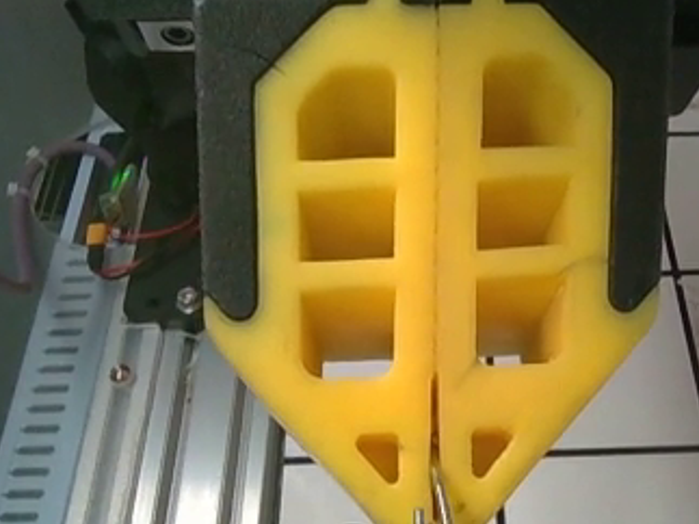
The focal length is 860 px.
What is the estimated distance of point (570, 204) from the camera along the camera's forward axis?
0.09m

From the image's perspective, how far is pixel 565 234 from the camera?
0.311ft

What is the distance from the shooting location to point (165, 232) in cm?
46.4

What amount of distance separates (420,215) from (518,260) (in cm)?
1.2

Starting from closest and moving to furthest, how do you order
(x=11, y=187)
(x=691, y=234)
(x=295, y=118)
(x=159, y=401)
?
(x=295, y=118)
(x=159, y=401)
(x=691, y=234)
(x=11, y=187)

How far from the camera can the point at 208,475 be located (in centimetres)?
39.2

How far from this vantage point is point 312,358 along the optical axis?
0.10m

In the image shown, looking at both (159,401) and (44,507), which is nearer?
(44,507)

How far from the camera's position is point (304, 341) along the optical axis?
0.10m

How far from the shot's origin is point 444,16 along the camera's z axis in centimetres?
9.3

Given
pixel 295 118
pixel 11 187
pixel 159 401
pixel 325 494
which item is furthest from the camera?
pixel 11 187

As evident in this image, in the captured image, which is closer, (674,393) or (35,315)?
(674,393)

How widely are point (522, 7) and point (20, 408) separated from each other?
387mm

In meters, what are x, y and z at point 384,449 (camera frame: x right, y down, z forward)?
(0.004, 0.021, 0.097)

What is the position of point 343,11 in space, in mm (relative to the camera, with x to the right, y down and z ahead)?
(0, -26, 93)

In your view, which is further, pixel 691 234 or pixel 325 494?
pixel 691 234

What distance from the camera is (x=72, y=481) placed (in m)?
0.40

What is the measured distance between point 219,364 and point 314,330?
13.12 inches

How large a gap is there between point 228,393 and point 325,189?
33.6 cm

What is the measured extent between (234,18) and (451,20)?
0.02 metres

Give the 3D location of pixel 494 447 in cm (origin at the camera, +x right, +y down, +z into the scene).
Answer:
(1.7, 2.1, 9.6)

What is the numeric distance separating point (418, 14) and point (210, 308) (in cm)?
3.9

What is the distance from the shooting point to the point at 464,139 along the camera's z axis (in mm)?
93
